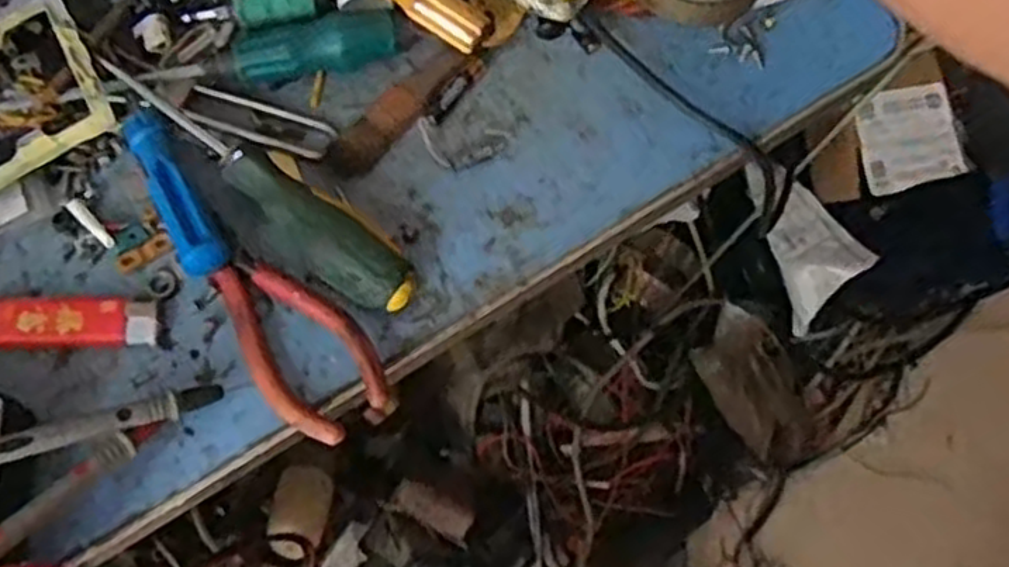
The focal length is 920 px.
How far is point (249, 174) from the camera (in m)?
0.426
